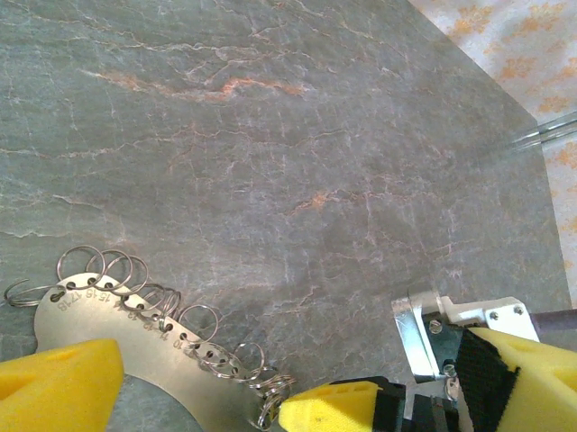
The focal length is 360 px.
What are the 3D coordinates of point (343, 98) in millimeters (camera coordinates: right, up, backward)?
(58, 116, -347)

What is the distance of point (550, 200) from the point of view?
25.24 inches

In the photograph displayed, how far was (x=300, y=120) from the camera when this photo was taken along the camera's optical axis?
1.001 feet

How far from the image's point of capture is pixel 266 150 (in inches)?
10.84

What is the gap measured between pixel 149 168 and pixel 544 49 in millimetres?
634

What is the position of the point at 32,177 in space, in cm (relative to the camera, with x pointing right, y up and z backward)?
(-12.9, 2.0, -18.0)

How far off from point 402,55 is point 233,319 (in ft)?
1.267

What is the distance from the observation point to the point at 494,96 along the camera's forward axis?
59.4 cm

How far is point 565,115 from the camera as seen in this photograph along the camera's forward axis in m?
0.679

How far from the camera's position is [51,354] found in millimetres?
81

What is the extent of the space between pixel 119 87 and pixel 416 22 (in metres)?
0.433

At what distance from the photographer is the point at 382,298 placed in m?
0.315

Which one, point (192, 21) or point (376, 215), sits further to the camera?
point (376, 215)

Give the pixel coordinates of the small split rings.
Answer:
[126, 270]

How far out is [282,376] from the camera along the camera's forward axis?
0.239 metres

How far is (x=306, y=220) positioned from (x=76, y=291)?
0.543ft

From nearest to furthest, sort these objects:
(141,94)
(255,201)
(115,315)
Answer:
(115,315)
(141,94)
(255,201)

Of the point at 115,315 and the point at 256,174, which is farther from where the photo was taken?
the point at 256,174
